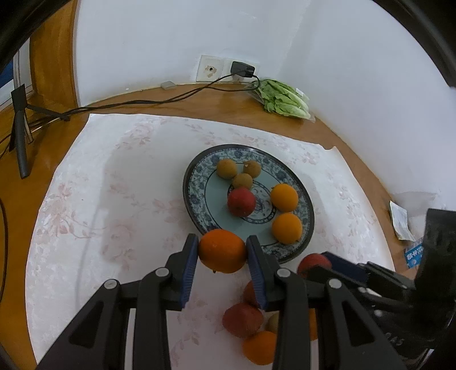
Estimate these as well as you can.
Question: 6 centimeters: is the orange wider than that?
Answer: nope

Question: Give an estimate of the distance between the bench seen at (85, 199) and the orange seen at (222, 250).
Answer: approx 16.7 centimeters

